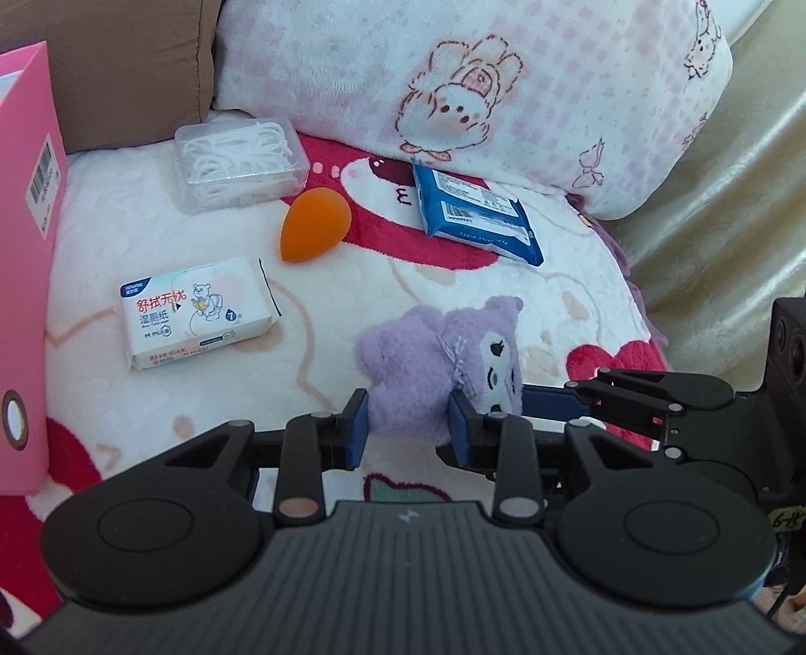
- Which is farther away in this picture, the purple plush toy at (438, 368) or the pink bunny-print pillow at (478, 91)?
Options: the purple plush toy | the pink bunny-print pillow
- the pink bunny-print pillow
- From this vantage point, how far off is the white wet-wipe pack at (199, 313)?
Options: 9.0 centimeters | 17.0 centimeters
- 17.0 centimeters
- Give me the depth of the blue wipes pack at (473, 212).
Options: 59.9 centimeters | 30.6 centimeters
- 30.6 centimeters
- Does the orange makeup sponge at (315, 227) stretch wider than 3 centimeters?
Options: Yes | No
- Yes
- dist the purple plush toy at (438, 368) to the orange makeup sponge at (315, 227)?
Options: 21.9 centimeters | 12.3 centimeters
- 12.3 centimeters
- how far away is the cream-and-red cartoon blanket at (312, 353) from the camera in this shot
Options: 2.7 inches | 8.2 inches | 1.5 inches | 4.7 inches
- 8.2 inches
